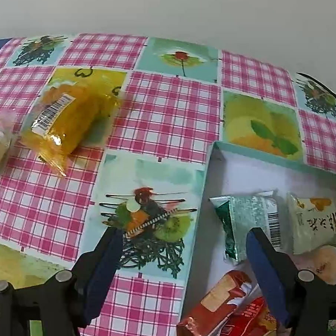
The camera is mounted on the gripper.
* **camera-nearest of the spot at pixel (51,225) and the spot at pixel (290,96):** the spot at pixel (51,225)
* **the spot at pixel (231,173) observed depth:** 23.4 centimeters
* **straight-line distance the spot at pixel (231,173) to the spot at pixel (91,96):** 16.7 centimeters
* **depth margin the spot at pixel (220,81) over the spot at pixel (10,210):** 9.6 centimeters
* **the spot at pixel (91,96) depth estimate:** 21.6 centimeters
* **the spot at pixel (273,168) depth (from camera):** 23.0 centimeters
